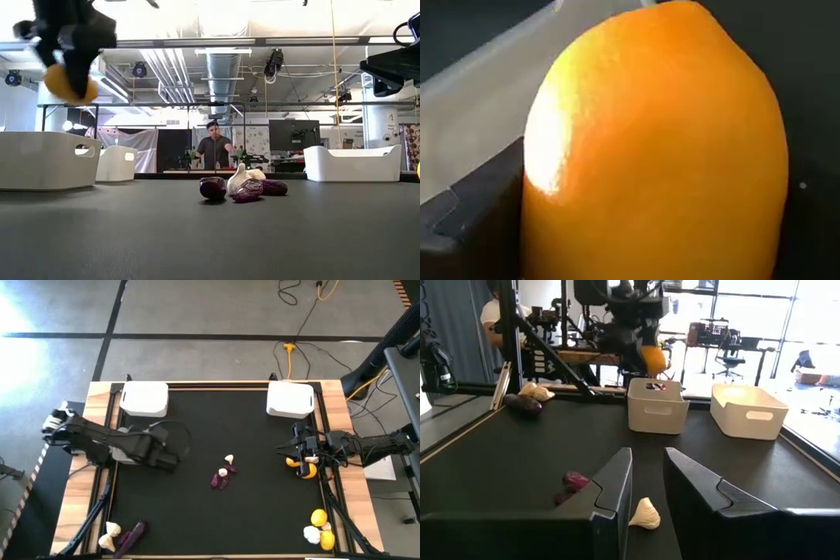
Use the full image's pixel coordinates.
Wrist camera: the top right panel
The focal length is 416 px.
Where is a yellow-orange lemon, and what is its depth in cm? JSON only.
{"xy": [657, 155], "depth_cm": 6.9}
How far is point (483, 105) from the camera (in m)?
0.282
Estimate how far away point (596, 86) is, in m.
0.074
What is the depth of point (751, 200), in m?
0.071
